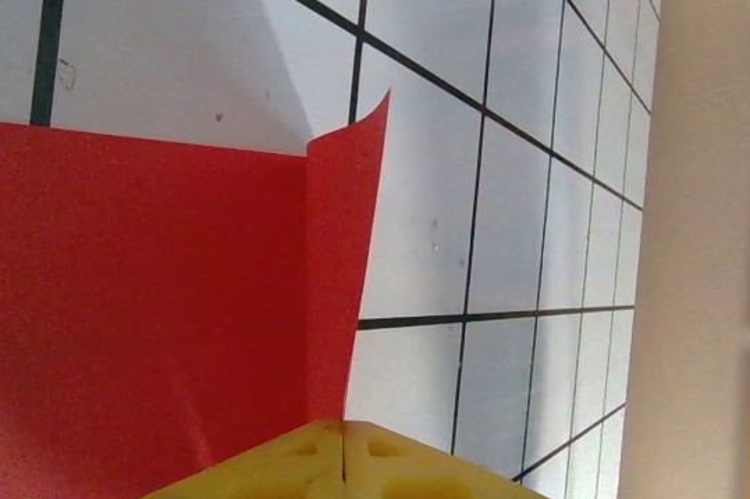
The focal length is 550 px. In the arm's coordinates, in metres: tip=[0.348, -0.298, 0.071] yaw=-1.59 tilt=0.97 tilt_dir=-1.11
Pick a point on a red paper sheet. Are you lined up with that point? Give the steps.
Red paper sheet: pixel (150, 328)
Where the gripper would land, going straight down: (141, 382)
Error right in the picture: about 0.003 m
Error up in the picture: about 0.013 m
Picture right, in the arm's axes = (cos(yaw), sin(yaw)) = (cos(-1.59), sin(-1.59)) = (-0.019, -1.000)
Picture up, in the arm's axes = (-sin(yaw), cos(yaw)) = (1.000, -0.019)
Move = error right * picture right + error up * picture up = 0.003 * (-0.019, -1.000) + 0.013 * (1.000, -0.019) = (0.013, -0.003) m
Goal = tip + move = (0.348, -0.298) + (0.013, -0.003) = (0.361, -0.301) m
Length of the move = sqrt(0.013^2 + (-0.003)^2) = 0.013 m
Lined up (within 0.02 m)? 0.013 < 0.02, so yes
